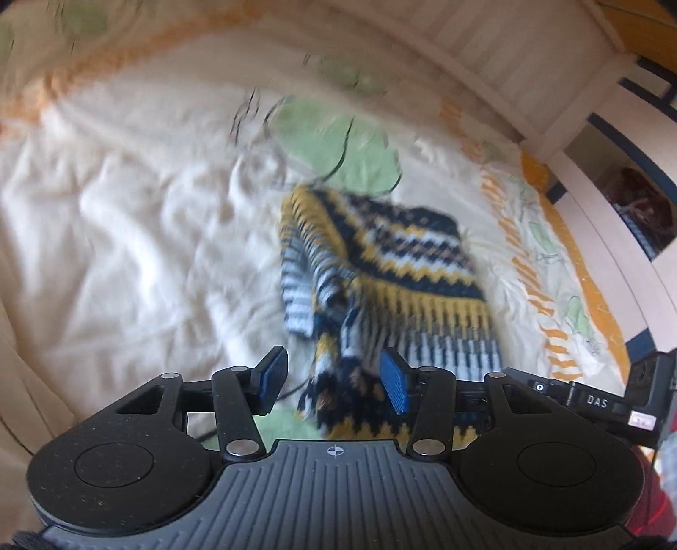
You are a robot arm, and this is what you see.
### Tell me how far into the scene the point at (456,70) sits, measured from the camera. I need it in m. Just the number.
1.009

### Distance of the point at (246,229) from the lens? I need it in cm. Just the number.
26.6

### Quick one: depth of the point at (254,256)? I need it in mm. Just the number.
251

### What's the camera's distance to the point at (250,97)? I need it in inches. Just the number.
16.2

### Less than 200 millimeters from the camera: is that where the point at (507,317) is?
No

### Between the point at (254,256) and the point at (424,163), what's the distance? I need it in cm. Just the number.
45.8

